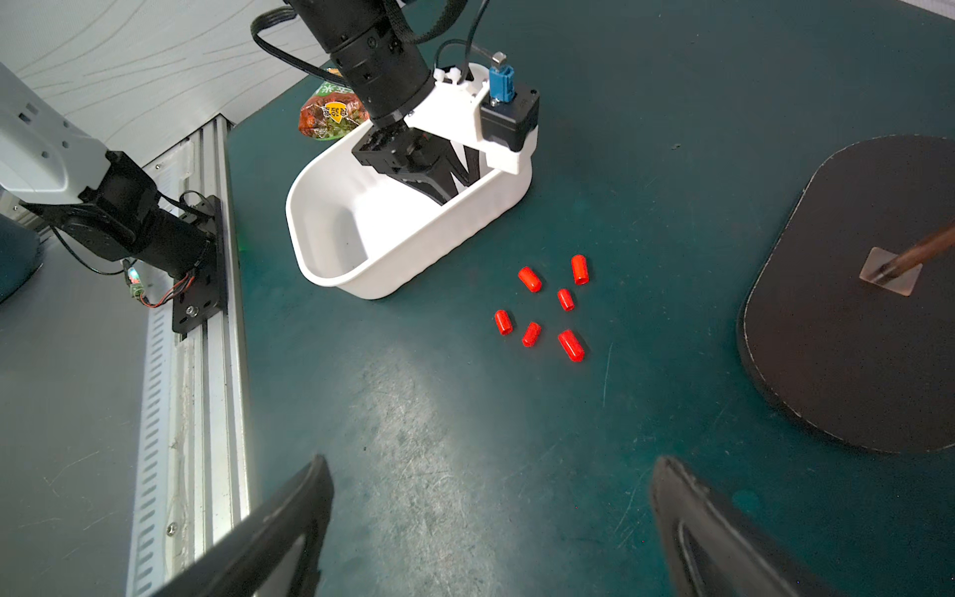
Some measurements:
* **the box at [362, 243] offset left or right (centimeters; use signs: + is right):** -14.7
